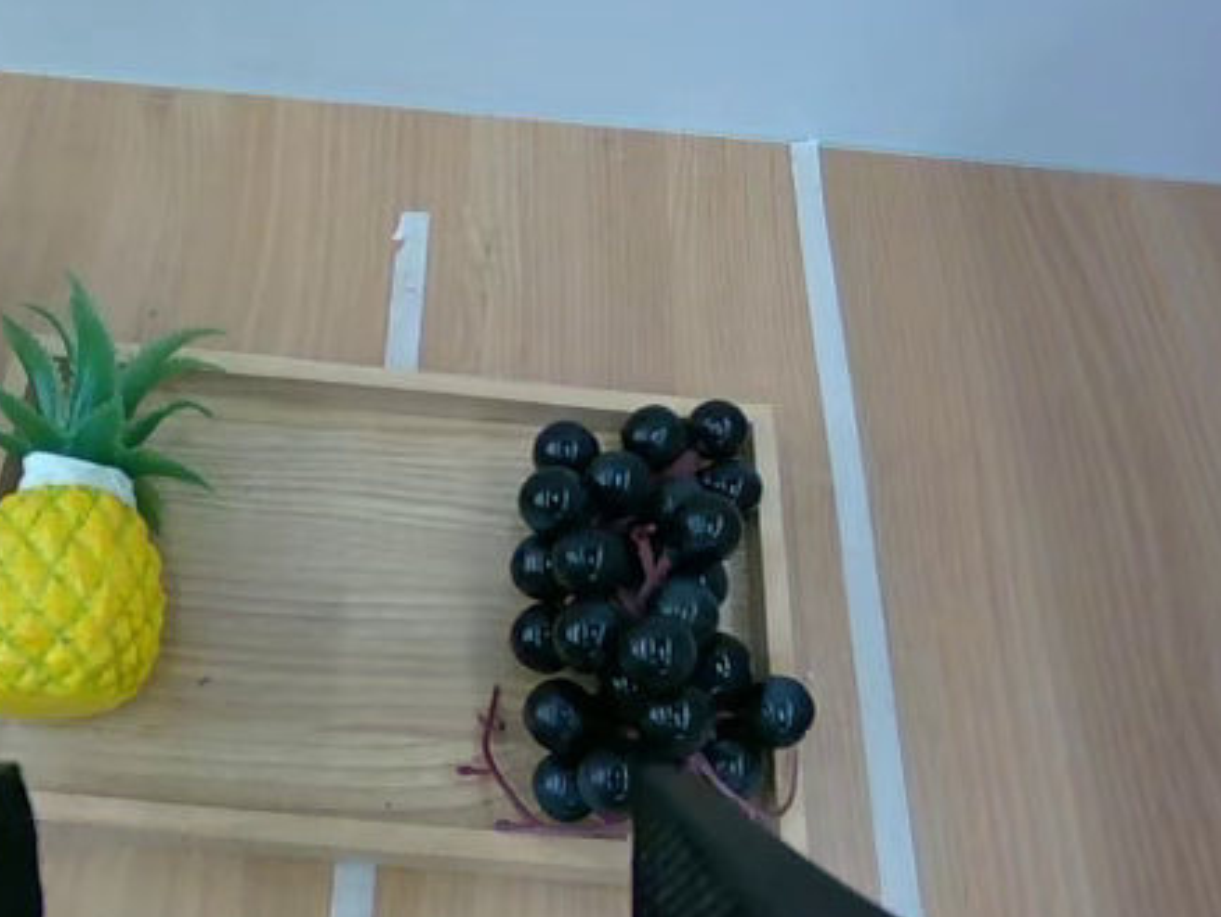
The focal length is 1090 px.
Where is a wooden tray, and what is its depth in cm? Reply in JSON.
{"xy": [347, 603], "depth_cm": 34.6}
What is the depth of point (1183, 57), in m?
0.41
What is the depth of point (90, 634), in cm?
28.1
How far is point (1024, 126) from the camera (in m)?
0.45
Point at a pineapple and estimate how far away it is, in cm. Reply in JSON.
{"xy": [54, 603], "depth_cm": 28.0}
